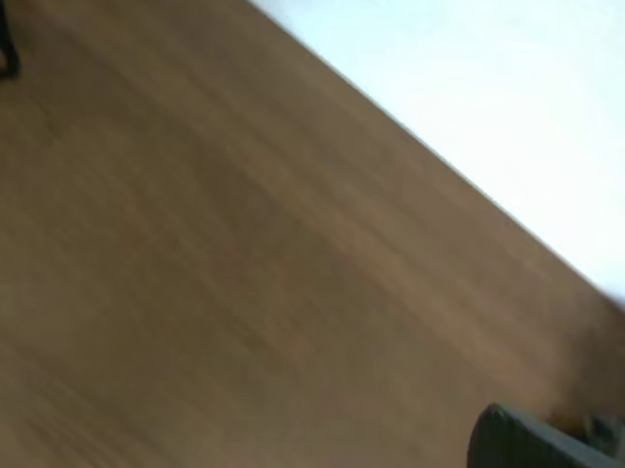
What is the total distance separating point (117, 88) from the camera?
1.502ft

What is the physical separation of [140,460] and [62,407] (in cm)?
7.0

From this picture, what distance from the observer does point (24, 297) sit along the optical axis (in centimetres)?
38.3

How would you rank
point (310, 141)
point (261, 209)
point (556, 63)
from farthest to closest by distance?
point (310, 141)
point (261, 209)
point (556, 63)

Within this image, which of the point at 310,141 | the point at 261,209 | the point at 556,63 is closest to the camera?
the point at 556,63

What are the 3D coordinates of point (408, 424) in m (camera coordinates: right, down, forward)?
(0.078, 0.159, 0.471)

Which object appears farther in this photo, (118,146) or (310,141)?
(310,141)

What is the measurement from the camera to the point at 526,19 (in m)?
0.411

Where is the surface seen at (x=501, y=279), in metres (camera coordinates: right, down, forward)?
(0.175, 0.043, 0.546)

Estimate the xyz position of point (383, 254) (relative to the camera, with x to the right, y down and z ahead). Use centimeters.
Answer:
(6.1, 1.9, 50.8)

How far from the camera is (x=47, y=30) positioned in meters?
0.448

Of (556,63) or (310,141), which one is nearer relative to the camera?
(556,63)

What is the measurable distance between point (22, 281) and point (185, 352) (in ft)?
0.456

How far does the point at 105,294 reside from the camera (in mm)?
407

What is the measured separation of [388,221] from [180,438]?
26.6cm

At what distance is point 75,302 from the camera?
1.303ft

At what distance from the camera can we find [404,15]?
0.461 metres

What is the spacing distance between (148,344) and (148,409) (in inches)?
1.92

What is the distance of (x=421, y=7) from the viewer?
446 millimetres

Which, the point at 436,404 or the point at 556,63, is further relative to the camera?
the point at 436,404

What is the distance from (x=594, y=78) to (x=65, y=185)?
40.6 centimetres

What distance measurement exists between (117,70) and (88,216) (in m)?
0.140

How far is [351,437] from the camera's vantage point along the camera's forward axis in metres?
0.450
